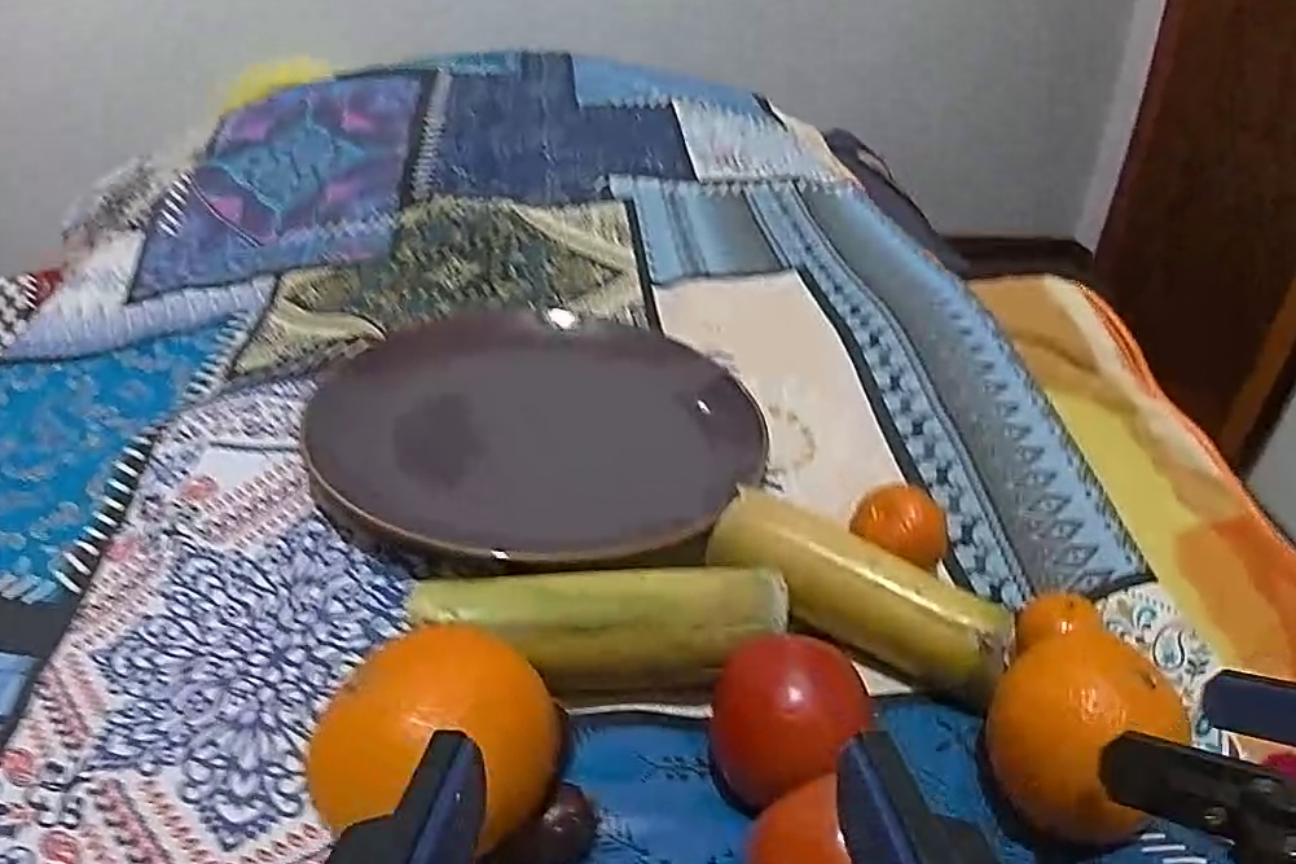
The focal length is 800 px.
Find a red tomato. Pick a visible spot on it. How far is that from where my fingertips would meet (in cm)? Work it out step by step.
Where the fingertips would meet: at (663, 753), depth ≈ 13.1 cm
Red tomato: at (787, 701), depth ≈ 20.1 cm
Forward = object depth - fingertip depth = 20.1 - 13.1 = 7.0 cm
Right of the fingertips ≈ 3.2 cm
Down from the fingertips ≈ 0.5 cm
Total distance = √(forward² + right² + down²) = √(7.0² + 3.2² + 0.5²) = 7.7 cm
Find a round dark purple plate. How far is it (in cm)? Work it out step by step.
Location: (514, 437)
Edges: (303, 435), (766, 443)
Apparent span = √((766 - 303)² + (443 - 435)²) = 463 px
Actual span ≈ 19.0 cm
Distance = focal length × actual span / apparent span = 800 × 19.0 / 463 = 32.8 cm
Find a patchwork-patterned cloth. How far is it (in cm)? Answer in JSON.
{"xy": [75, 613], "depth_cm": 23.1}
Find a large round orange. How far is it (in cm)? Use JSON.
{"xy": [456, 678], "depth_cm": 17.2}
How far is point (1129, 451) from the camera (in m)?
0.35
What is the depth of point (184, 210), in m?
0.47
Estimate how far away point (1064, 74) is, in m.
1.63
